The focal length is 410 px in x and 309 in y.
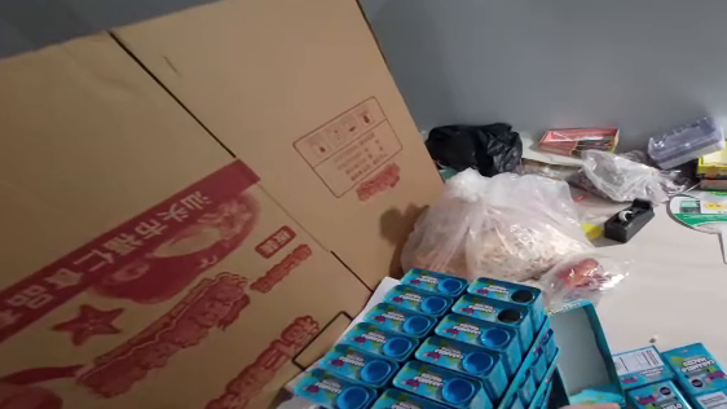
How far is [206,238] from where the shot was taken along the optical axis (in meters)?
0.71

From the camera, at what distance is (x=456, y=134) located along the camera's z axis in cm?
129.4

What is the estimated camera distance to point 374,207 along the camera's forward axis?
93.0cm

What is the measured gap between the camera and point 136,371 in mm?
675

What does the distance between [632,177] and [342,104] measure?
0.71m

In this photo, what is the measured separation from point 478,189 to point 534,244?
0.20m

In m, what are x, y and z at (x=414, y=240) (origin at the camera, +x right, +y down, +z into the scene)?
(0.121, 0.112, 0.984)

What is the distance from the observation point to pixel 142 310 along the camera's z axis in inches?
26.21

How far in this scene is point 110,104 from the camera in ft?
1.97

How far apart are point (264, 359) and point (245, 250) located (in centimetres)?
27.3

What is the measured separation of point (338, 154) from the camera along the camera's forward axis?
2.758ft

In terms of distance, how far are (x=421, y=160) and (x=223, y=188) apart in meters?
0.45

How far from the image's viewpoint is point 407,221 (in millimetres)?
999

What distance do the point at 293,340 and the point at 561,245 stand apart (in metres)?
0.60

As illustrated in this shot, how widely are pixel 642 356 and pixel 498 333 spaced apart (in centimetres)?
41.8

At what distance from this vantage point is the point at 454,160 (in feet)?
4.04

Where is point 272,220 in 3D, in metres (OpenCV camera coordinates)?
(-0.139, 0.040, 0.773)

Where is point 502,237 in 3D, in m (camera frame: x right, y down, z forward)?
(0.288, 0.089, 0.832)
